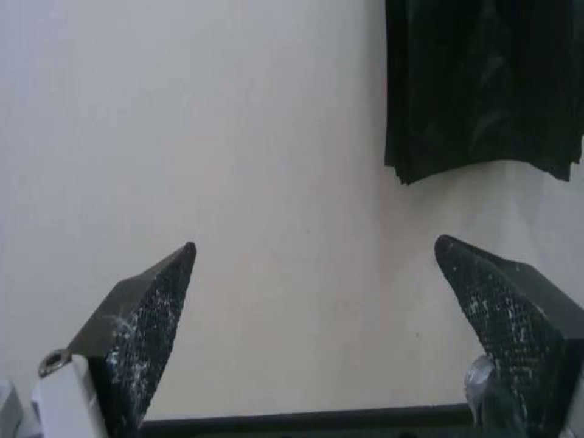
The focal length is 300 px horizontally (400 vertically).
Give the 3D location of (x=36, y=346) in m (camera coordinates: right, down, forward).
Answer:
(-0.501, 0.184, 0.582)

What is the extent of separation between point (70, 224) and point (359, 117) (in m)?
0.521

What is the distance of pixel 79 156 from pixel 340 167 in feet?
1.438

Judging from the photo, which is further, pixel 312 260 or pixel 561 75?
pixel 312 260

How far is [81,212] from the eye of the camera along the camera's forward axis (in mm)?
519

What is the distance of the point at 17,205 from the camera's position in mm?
520

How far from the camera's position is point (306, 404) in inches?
23.03

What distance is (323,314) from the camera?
0.548 m

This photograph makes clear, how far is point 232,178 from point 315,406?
0.369 metres

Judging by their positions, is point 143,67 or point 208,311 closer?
point 143,67

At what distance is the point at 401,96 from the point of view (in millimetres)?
402

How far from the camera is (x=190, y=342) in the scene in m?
0.569

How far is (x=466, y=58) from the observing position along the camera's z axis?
1.269 feet

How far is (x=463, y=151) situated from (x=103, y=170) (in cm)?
57.5

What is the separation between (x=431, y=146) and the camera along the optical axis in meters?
0.424

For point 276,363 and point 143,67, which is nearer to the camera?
point 143,67

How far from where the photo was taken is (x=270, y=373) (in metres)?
0.575

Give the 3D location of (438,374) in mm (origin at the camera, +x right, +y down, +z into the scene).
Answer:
(281, 219, 567)

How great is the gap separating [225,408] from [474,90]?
1.953ft

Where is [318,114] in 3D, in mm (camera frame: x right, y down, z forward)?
(43, -128, 474)

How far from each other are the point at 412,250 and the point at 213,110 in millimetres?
379
